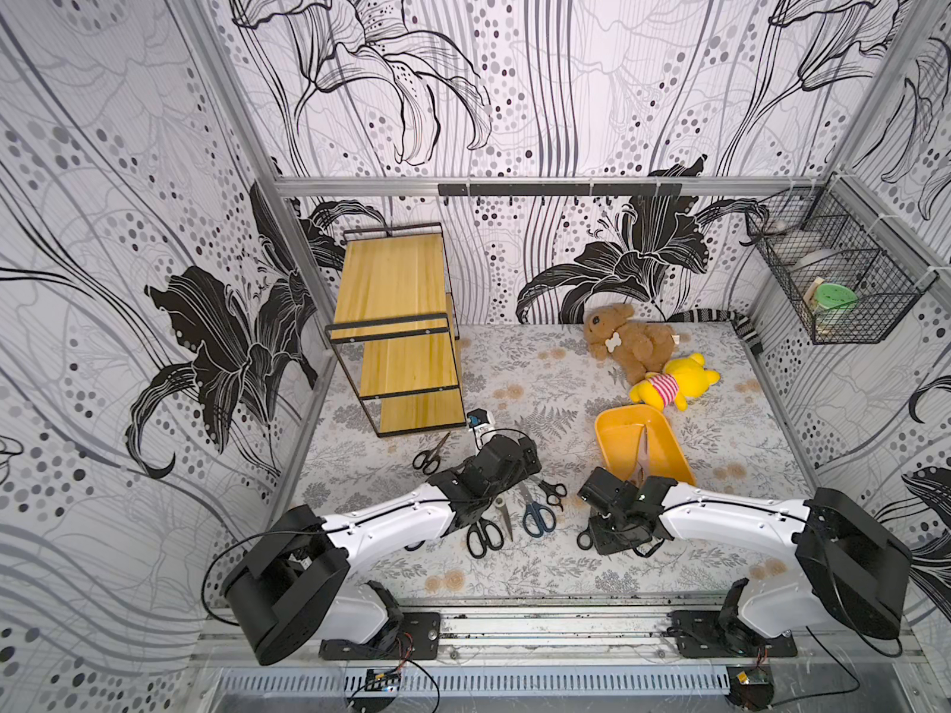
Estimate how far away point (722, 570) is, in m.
0.821
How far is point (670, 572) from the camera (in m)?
0.821
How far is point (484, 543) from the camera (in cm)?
85.2
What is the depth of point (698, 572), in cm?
81.7
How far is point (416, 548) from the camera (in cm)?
85.1
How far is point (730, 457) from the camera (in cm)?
97.3
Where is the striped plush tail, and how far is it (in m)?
(691, 315), 1.238 m
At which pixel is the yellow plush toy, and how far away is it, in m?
(679, 381), 1.030 m
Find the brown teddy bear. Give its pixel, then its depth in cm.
(640, 350), 103.4 cm
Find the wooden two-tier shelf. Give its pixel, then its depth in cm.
(399, 347), 95.7 cm
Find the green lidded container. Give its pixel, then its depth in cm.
(829, 300), 79.8 cm
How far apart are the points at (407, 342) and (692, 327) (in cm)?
79.1
